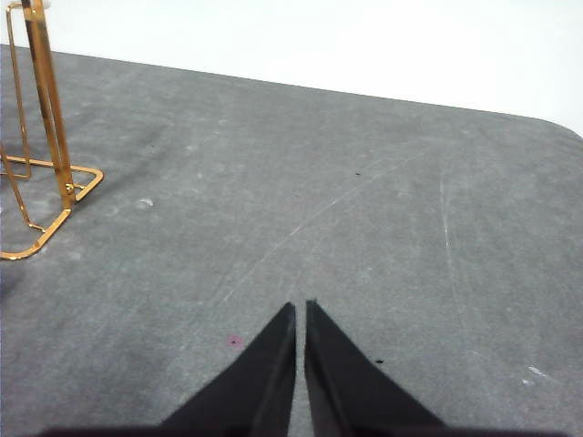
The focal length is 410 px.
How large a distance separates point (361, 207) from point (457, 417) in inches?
8.08

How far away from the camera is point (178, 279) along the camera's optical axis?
0.285 metres

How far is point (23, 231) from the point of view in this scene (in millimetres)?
304

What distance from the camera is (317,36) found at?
0.633 metres

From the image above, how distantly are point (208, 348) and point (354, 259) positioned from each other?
135 mm

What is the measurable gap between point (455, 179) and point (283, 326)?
0.407 metres

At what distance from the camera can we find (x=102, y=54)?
667 mm

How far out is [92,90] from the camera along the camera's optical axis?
0.544 meters

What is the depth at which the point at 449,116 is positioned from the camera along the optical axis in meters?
0.642

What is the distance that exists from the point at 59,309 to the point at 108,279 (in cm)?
3.4

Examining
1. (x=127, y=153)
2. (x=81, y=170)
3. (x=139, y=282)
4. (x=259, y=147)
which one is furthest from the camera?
(x=259, y=147)

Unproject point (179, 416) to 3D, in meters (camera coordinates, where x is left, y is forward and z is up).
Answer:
(0.020, 0.070, -0.034)

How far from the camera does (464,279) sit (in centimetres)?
32.2

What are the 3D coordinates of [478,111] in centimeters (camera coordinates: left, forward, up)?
(-29.8, 68.3, 17.5)

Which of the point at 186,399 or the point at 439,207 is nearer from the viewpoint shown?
the point at 186,399

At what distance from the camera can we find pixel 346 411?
0.070m

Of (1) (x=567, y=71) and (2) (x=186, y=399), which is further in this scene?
(1) (x=567, y=71)

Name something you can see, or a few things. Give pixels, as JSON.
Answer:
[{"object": "gold wire rack", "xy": [46, 137]}]
